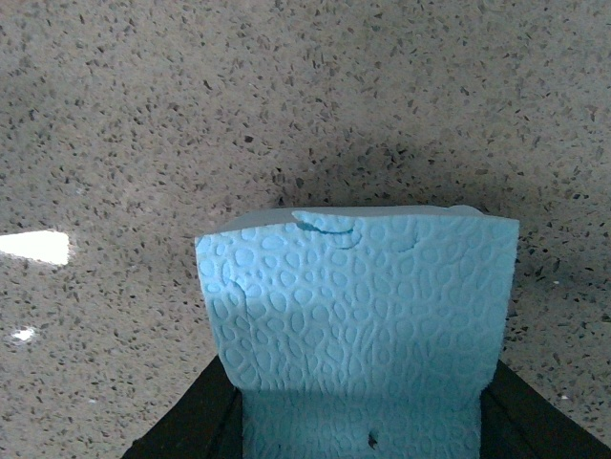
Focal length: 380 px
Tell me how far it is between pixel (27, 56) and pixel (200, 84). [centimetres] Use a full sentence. The real-world distance between pixel (27, 56) and pixel (200, 84) is approximately 6.8 cm.
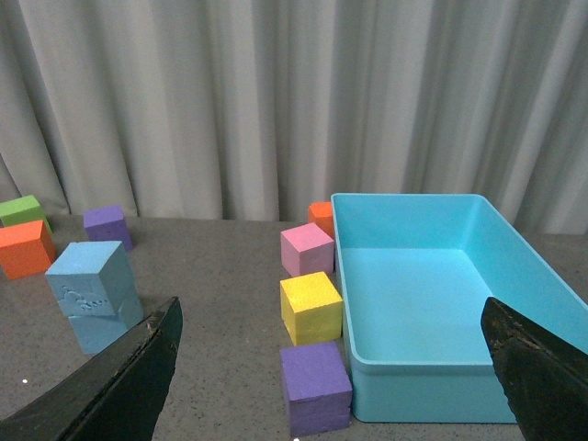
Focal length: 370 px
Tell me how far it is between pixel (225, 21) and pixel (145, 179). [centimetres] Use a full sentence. The real-world distance between pixel (225, 21) and pixel (145, 179) is approximately 32.3 cm.
